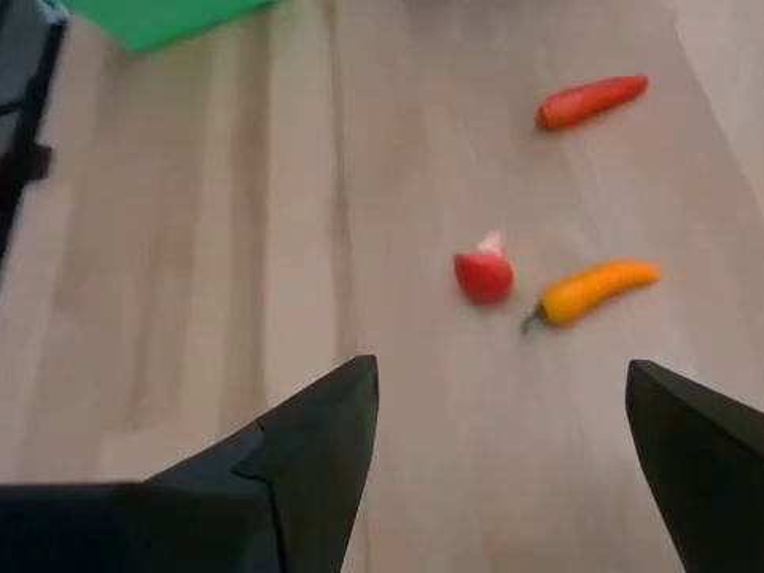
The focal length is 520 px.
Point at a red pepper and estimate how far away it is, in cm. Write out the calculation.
Location: (594, 101)
Endpoints: (536, 117), (647, 84)
Apparent size = sqrt((647 - 536)**2 + (117 - 84)**2) = 116 px
Physical size ~ 5.7 cm
Depth = focal length * physical size / apparent size = 520 * 5.7 / 116 = 25.6 cm
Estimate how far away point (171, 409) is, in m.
0.249
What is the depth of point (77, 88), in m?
0.375
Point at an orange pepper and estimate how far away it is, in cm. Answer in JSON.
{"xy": [594, 293], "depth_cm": 21.2}
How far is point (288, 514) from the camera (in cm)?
6.3
